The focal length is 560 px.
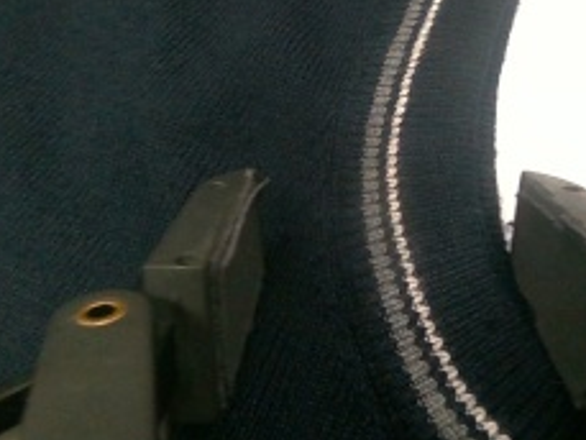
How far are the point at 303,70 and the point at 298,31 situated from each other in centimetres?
1.4

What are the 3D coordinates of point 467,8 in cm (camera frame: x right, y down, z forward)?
(4.0, -4.9, 12.4)

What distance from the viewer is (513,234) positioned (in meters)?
0.095

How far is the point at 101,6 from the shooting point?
0.478 ft

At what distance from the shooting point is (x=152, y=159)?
0.385ft

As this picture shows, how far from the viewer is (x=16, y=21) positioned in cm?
14.8

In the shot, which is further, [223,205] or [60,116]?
[60,116]

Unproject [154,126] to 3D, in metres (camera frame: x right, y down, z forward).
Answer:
(-0.029, -0.020, 0.121)

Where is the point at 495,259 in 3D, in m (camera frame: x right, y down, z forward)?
(0.035, 0.007, 0.094)

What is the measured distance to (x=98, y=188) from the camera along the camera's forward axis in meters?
0.115

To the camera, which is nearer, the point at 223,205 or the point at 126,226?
the point at 223,205

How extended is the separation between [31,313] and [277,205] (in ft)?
0.158

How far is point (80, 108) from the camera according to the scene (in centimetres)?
12.7

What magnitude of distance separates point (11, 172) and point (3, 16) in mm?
56

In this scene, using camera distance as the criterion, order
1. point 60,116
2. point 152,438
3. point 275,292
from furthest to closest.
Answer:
point 60,116 > point 275,292 > point 152,438

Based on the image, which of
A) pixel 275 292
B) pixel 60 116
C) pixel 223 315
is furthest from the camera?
pixel 60 116

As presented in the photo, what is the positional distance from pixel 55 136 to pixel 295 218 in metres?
0.057

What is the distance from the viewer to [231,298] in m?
0.081

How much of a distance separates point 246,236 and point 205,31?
6.9 centimetres

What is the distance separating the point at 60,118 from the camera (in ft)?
0.413

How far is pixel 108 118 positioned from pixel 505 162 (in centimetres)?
8.4

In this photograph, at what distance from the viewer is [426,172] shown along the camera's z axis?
0.099 m
